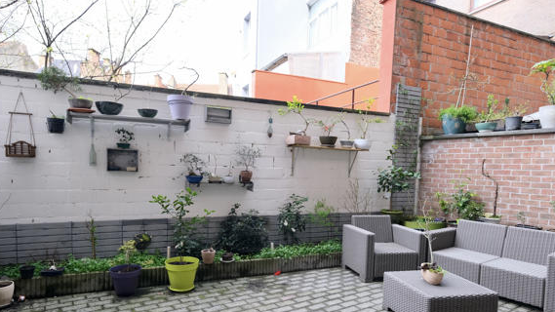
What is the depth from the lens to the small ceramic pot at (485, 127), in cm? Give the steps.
Edges: (475, 127), (496, 126)
Actual size parallel to the image plane ≈ 31.3 cm
Size in the image = √((496 - 475)² + (127 - 126)²) = 21 px
Focal length ≈ 330 px
Depth = focal length · actual size / size in the image = 330 · 31.3 / 21 = 491.9 cm
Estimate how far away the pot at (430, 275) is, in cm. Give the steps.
Edges: (432, 262), (432, 285)
Actual size parallel to the image plane ≈ 20.6 cm
Size in the image = 285 - 262 = 23 px
Depth = focal length · actual size / size in the image = 330 · 20.6 / 23 = 295.6 cm
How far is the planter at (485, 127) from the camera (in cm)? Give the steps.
Edges: (475, 127), (496, 126)
Actual size parallel to the image plane ≈ 31.3 cm
Size in the image = √((496 - 475)² + (127 - 126)²) = 21 px
Depth = focal length · actual size / size in the image = 330 · 31.3 / 21 = 491.9 cm
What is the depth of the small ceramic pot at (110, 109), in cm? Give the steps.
Edges: (95, 106), (123, 108)
Actual size parallel to the image plane ≈ 30.0 cm
Size in the image = √((123 - 95)² + (108 - 106)²) = 28 px
Depth = focal length · actual size / size in the image = 330 · 30.0 / 28 = 353.6 cm
